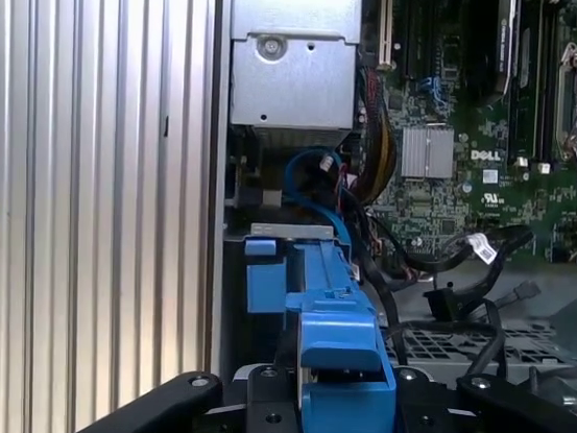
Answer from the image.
How long would a straight line from the spot at pixel [412, 75] to the spot at pixel [513, 193] be?
[A] 13.6 centimetres [B] 7.3 centimetres
A
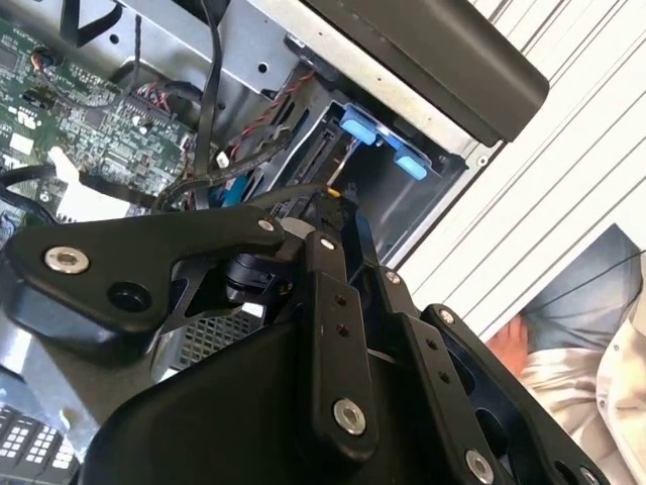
How long would a straight line from the spot at pixel [586, 58] to the spot at pixel [186, 428] be?
[A] 28.5 centimetres [B] 20.0 centimetres [C] 40.8 centimetres [D] 14.0 centimetres
C
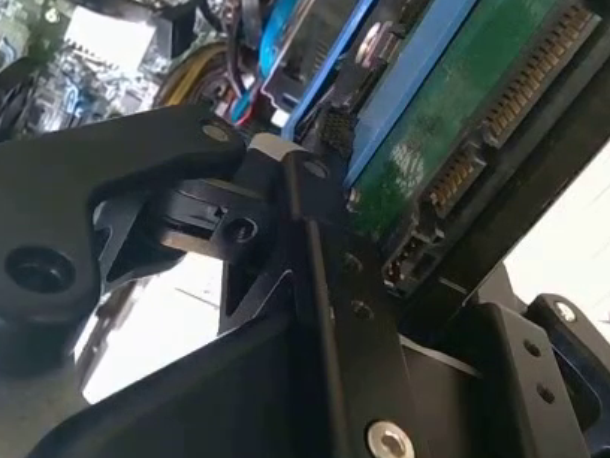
How long would a straight line from the spot at pixel [120, 234] to the spot at pixel [555, 250] be?
[A] 43.7 centimetres [B] 5.2 centimetres [C] 21.5 centimetres [D] 10.5 centimetres
A
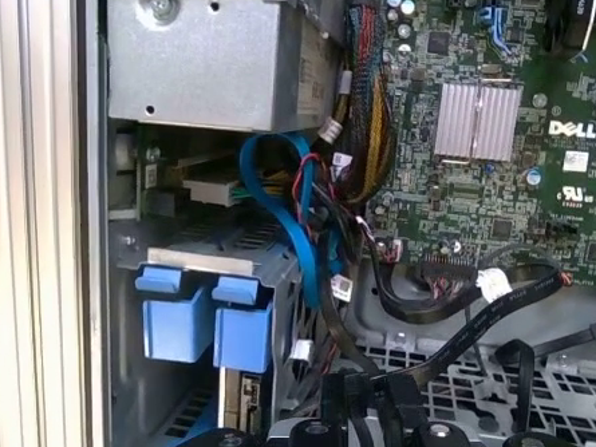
How long would a straight line from the spot at pixel [399, 213] to the spot at pixel [196, 14] be?
[A] 42.6 centimetres [B] 28.1 centimetres [C] 12.3 centimetres [D] 18.6 centimetres
D
